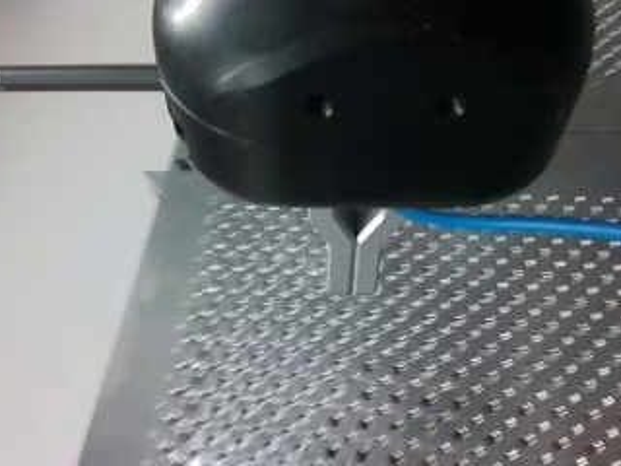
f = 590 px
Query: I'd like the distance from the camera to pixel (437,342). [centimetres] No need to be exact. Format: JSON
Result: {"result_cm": 41}
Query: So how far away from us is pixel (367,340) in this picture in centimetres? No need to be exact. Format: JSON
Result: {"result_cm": 42}
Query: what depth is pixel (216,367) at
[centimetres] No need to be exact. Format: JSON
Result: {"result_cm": 42}
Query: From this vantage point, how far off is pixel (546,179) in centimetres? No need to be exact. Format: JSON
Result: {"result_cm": 47}
